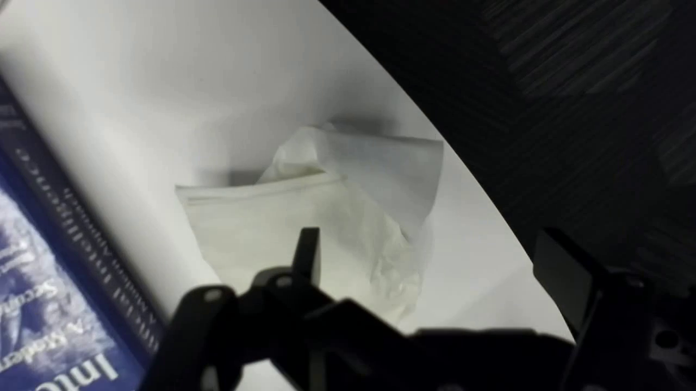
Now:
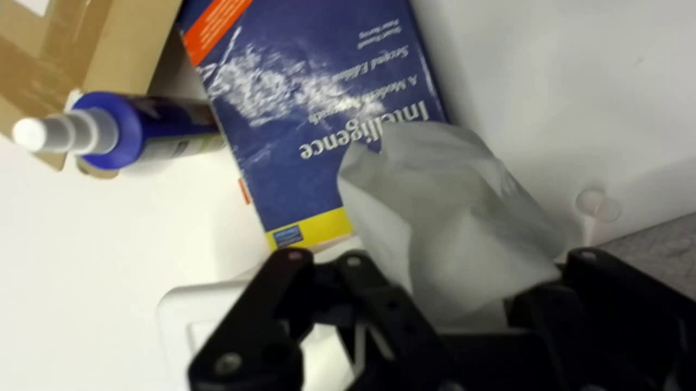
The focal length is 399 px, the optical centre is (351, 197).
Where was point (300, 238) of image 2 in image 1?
out of view
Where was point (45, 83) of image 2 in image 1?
out of view
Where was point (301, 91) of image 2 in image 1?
out of view
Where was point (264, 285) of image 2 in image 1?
on the gripper
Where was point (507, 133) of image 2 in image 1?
hidden
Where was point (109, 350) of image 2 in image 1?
out of view
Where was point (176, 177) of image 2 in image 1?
out of view
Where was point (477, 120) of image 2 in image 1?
hidden
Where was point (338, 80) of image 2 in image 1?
out of view
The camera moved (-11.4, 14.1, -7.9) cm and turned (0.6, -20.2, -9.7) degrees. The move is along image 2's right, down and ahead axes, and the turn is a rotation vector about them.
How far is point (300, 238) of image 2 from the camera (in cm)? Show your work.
Match in image 1: out of view, so can't triangulate
Depth ≈ 33.8 cm
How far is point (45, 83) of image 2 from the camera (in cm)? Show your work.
Match in image 1: out of view, so can't triangulate
Depth ≈ 33.6 cm
